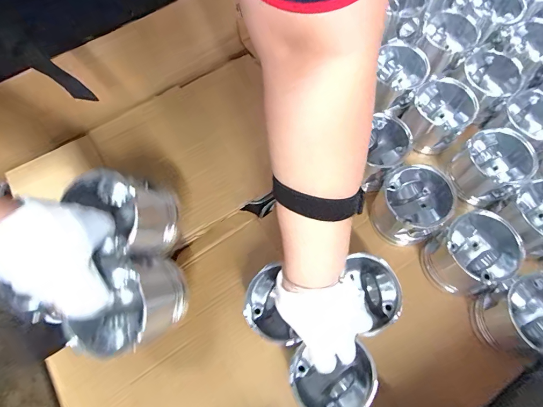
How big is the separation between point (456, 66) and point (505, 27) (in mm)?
109

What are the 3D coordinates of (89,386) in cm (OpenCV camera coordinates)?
(-24.4, 24.7, 46.4)

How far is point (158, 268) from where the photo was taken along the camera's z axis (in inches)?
15.45

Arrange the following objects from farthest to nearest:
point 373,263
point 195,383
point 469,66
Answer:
1. point 469,66
2. point 195,383
3. point 373,263

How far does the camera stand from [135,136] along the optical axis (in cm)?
62.3

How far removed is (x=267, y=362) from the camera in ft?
1.531

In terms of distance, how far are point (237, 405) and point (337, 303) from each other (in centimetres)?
21.4

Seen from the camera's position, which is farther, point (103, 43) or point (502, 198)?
point (103, 43)

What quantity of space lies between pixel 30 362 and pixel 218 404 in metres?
0.251

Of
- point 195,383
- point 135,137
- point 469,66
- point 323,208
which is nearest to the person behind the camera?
point 323,208

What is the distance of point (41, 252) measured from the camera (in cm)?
32.0

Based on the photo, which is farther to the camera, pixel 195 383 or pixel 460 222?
pixel 195 383

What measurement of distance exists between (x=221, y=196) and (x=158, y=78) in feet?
0.911

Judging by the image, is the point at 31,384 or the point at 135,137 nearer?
the point at 31,384

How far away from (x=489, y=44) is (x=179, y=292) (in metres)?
0.676

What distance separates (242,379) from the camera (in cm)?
46.2

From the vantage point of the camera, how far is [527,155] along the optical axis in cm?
47.2

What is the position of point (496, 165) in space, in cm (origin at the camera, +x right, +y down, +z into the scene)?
(36.2, -6.1, 51.3)

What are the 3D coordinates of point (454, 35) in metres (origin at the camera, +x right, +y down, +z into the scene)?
(0.334, -0.307, 0.589)

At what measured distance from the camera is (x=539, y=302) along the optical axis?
41.3 cm

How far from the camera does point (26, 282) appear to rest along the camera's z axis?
1.074ft

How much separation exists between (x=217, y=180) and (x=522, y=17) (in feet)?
1.957

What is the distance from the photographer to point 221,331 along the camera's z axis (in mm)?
490
